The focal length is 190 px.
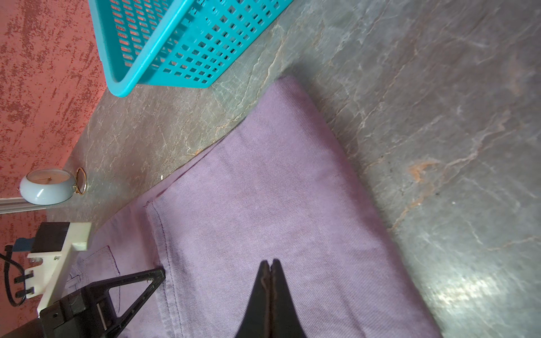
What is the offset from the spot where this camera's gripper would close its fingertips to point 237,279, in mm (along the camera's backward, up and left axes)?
(-112, -67, 32)

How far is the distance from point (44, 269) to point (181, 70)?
0.250 meters

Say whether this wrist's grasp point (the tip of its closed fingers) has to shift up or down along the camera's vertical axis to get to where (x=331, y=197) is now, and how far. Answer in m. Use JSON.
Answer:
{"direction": "up", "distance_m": 0.024}

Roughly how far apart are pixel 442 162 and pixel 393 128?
41 millimetres

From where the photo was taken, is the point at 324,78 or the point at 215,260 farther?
the point at 215,260

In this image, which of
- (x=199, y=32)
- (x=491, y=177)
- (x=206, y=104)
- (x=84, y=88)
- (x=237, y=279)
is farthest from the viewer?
(x=84, y=88)

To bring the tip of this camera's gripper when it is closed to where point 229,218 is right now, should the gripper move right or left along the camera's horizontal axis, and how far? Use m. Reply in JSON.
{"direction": "left", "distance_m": 0.042}

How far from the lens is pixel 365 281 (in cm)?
15.2

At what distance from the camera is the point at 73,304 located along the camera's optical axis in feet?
0.643

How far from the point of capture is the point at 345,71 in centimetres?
17.8

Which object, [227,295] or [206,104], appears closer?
[227,295]

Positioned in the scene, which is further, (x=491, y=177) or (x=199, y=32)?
(x=199, y=32)

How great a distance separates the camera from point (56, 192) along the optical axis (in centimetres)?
44.2

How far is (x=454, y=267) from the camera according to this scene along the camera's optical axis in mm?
137

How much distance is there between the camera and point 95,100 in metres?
0.492

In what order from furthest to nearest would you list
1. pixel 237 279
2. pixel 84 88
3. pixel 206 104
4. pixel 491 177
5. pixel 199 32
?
1. pixel 84 88
2. pixel 206 104
3. pixel 237 279
4. pixel 199 32
5. pixel 491 177

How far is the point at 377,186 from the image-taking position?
0.533 ft

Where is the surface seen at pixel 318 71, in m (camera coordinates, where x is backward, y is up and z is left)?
(-0.191, 0.086, -0.051)

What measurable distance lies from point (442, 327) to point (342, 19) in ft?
0.823

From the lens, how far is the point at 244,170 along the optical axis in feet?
0.698

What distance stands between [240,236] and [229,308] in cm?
7.5

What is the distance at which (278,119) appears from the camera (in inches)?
7.38

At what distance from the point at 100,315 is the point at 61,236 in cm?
9.6

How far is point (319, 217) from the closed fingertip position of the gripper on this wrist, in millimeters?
92

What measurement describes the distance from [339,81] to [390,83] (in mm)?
42

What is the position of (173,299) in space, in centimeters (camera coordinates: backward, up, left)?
(-25.8, -17.2, 12.7)

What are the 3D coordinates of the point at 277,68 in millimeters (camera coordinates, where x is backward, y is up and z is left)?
(-214, 101, -11)
